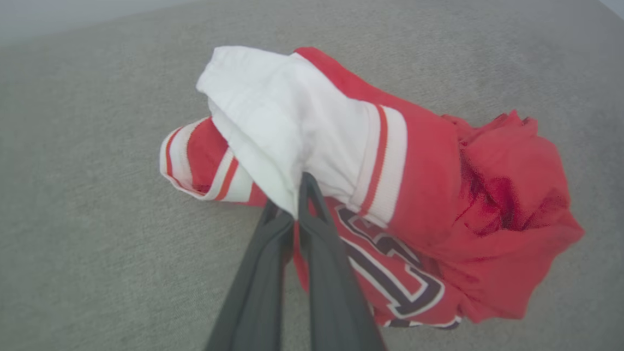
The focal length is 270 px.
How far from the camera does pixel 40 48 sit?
25.6 cm

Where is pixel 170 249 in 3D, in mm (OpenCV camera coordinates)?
(-95, 50, 179)

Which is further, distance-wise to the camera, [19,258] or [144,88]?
[144,88]

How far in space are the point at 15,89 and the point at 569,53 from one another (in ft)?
1.975

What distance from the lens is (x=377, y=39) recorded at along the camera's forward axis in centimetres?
28.0

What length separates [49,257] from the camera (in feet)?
0.558

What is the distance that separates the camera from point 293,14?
0.961 ft

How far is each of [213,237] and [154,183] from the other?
0.203 feet

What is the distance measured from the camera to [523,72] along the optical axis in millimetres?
278

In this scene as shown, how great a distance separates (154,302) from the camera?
0.167m

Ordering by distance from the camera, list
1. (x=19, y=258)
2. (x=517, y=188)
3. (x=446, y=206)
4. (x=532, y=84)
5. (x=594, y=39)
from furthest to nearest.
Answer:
(x=594, y=39) → (x=532, y=84) → (x=19, y=258) → (x=517, y=188) → (x=446, y=206)

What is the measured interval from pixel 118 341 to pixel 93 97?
0.648 ft

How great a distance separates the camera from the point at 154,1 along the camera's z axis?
1.371 feet

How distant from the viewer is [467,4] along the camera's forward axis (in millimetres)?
329

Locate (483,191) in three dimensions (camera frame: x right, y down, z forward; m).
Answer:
(0.097, 0.009, 0.152)

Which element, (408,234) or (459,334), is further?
(459,334)

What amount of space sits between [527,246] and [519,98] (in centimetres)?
19.5
